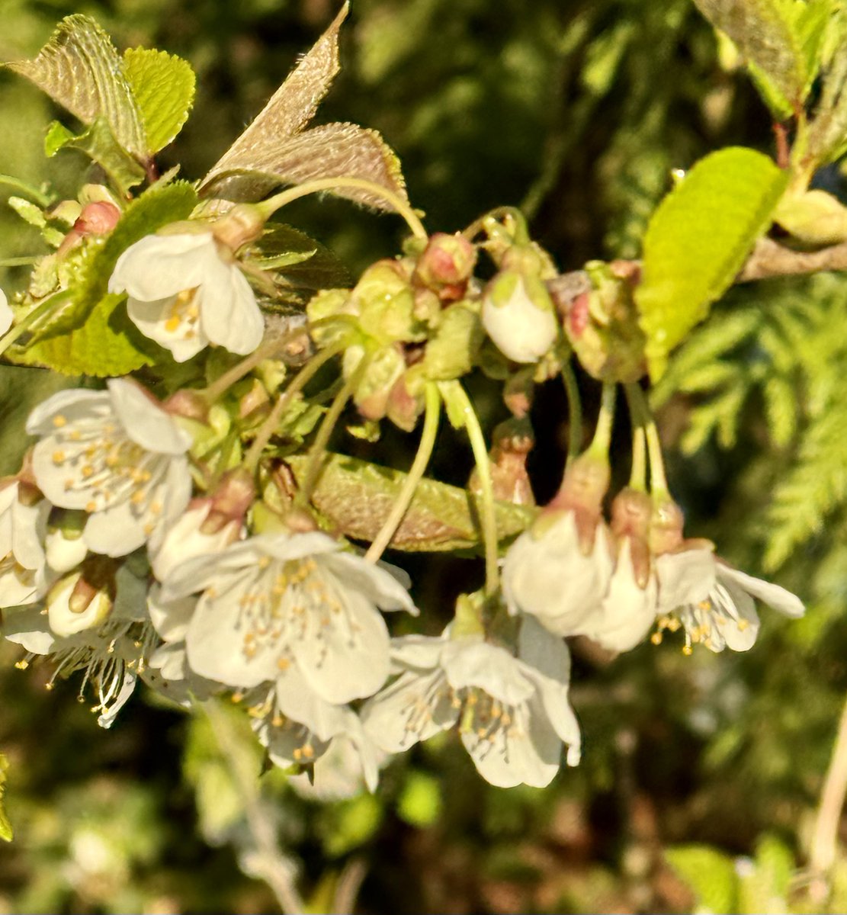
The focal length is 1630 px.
<question>For this image, determine the depth of the point at column 167, row 254. Answer in a sentence.</question>
<answer>It's 16.2 cm away.</answer>
<question>Camera distance of the small green leaflet at column 422, row 518? Tell me briefly.</question>
<answer>Around 17.0 cm.</answer>
<question>Has the cluster of white blossoms at column 630, row 571 got more than 10 cm of space between it and the camera? Reply YES or NO.</question>
<answer>YES</answer>
<question>what is distance of the white flower petal at column 486, row 671 to the camera
Answer in a sentence.</question>
<answer>Its depth is about 16.6 cm.</answer>
<question>distance camera the point at column 90, row 432
Tell me briefly.</question>
<answer>17.3 cm.</answer>
<question>Let me know the depth of the point at column 765, row 45. Tell me briefly.</question>
<answer>Roughly 16.6 cm.</answer>
